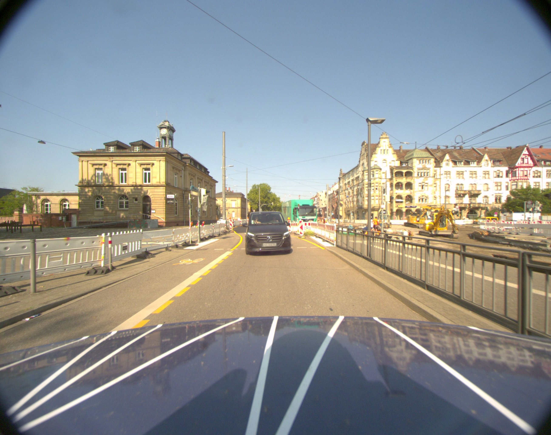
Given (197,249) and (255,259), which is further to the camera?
(197,249)

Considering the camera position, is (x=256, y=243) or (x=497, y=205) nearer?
(x=256, y=243)

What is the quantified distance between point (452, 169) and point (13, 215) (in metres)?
121

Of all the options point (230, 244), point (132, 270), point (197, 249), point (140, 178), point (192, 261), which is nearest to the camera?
point (132, 270)

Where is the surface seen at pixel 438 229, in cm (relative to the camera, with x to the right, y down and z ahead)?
(1712, 99, 2050)

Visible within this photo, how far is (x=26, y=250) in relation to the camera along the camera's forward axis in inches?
151

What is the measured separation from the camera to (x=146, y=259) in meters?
7.75

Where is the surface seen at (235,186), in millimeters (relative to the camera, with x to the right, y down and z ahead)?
(-5788, -4710, 27181)

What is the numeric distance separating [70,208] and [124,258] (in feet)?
127

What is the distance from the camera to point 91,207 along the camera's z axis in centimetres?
2678

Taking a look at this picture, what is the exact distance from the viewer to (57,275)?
4.96 metres

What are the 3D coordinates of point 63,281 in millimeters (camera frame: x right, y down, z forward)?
(-5856, 1707, 5309)

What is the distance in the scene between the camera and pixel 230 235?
60.8ft

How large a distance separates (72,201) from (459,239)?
2111 inches

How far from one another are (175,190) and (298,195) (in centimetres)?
2041

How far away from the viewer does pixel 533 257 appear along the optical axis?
10191mm

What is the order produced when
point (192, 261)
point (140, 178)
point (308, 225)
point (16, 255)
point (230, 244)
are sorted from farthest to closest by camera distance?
point (140, 178)
point (308, 225)
point (230, 244)
point (192, 261)
point (16, 255)

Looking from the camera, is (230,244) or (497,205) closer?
(230,244)

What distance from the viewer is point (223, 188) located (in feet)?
88.0

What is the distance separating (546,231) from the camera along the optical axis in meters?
14.1

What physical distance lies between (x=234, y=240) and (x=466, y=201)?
69.0 meters

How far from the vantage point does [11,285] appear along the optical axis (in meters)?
4.25

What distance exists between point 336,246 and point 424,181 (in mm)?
57858
